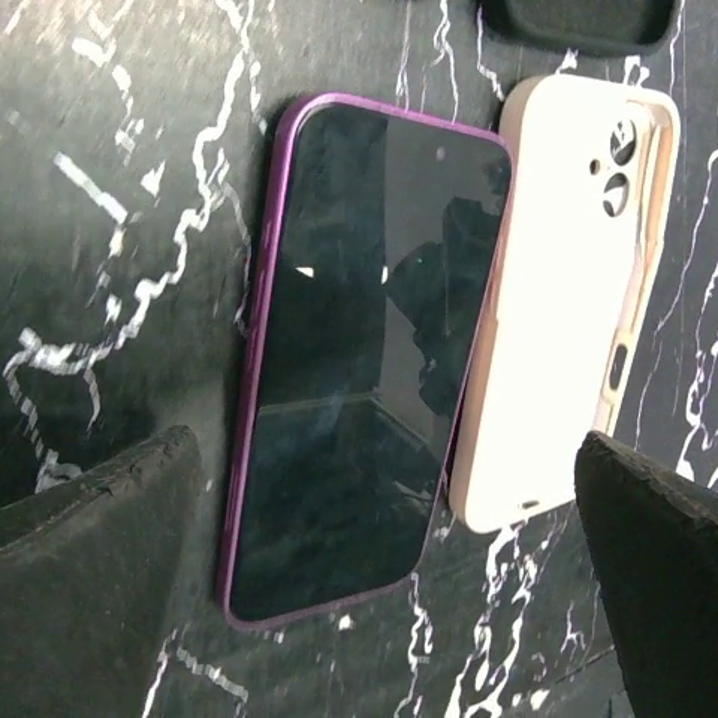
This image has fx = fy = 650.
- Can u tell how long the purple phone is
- 147mm
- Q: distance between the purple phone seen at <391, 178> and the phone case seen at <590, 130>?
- 85mm
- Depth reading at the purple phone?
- 161mm
